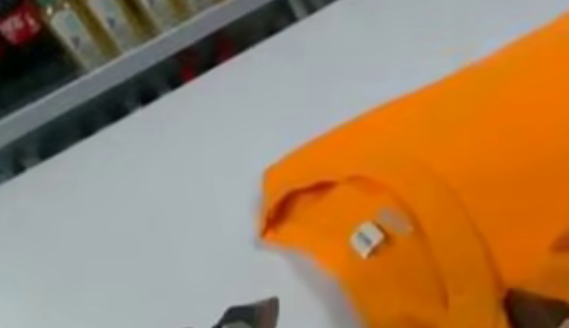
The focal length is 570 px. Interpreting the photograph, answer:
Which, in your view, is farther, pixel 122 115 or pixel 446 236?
pixel 122 115

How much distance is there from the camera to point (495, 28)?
1.392 feet

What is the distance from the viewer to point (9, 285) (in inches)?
17.10

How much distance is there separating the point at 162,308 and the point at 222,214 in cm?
7.6

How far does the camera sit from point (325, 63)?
1.641ft

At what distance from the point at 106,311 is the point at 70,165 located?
0.735ft

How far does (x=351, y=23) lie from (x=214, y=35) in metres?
0.778

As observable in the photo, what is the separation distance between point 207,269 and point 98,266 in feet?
0.313

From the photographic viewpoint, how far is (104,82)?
1066 mm

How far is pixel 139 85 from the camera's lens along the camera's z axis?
4.328ft

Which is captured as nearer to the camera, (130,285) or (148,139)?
(130,285)

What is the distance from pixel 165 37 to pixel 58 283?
28.40 inches

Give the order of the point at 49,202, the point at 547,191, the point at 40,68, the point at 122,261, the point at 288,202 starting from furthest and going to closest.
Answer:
1. the point at 40,68
2. the point at 49,202
3. the point at 122,261
4. the point at 288,202
5. the point at 547,191

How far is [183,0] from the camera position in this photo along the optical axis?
3.535ft

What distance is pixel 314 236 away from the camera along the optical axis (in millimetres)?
315

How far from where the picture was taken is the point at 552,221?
0.243m

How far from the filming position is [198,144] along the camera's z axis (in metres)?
0.480

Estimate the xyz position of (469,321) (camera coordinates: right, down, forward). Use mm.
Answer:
(76, 65, 226)

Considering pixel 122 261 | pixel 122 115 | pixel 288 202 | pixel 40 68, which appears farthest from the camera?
pixel 122 115

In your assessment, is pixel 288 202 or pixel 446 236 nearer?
pixel 446 236

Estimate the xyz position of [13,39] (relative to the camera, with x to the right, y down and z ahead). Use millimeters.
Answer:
(-446, -207, 1020)

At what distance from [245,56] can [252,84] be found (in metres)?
0.066

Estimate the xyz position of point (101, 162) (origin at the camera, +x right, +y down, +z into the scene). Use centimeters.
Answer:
(-15.9, -0.1, 53.1)
